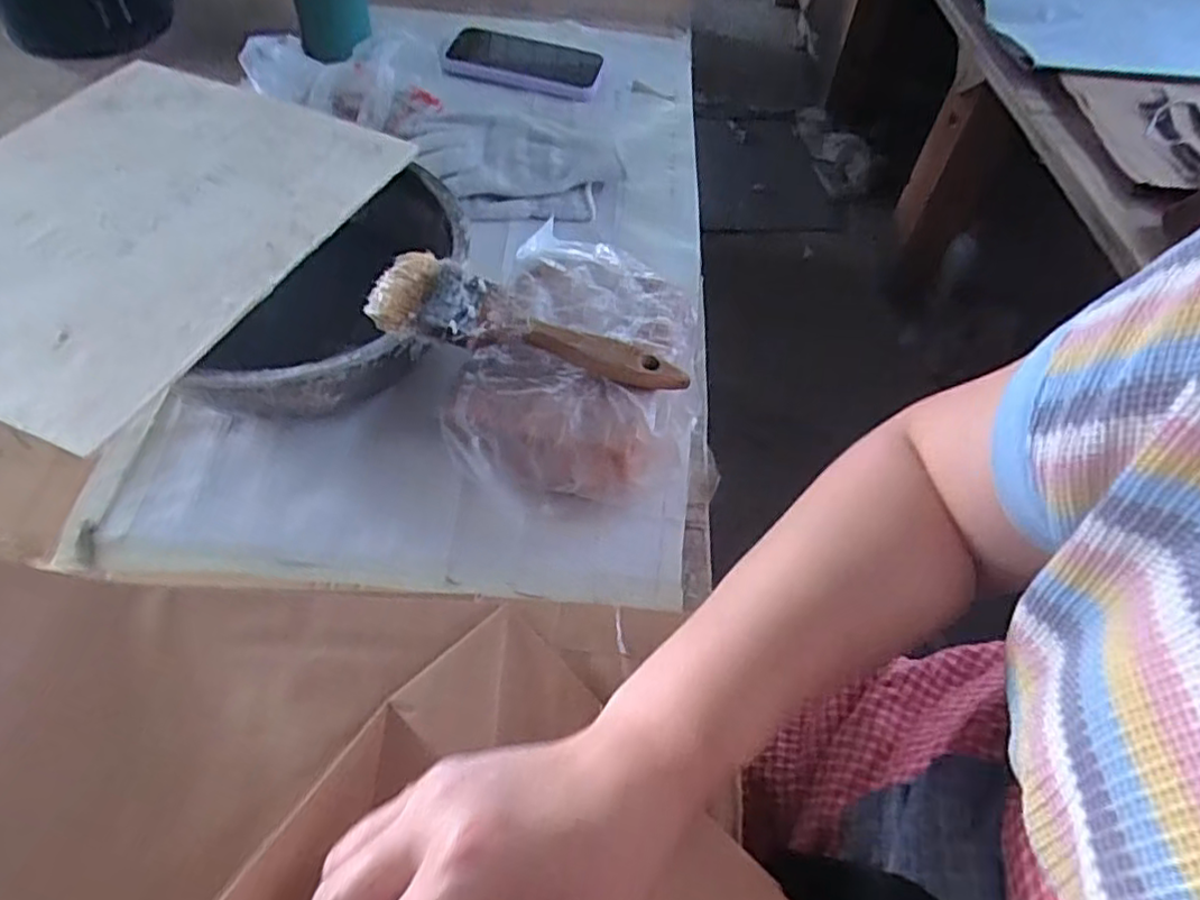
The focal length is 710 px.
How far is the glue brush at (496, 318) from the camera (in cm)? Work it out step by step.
Opposite edges: (363, 305), (690, 380)
Real size across the line of sight ≈ 18.4 cm
Size in the image = √((690 − 363)² + (380 − 305)²) = 335 px
Depth = focal length × real size / size in the image = 710 × 18.4 / 335 = 39.0 cm
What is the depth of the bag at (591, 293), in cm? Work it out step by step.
Opposite edges: (639, 261), (529, 495)
Real size across the line of sight ≈ 16.2 cm
Size in the image = √((639 − 529)² + (495 − 261)²) = 259 px
Depth = focal length × real size / size in the image = 710 × 16.2 / 259 = 44.4 cm
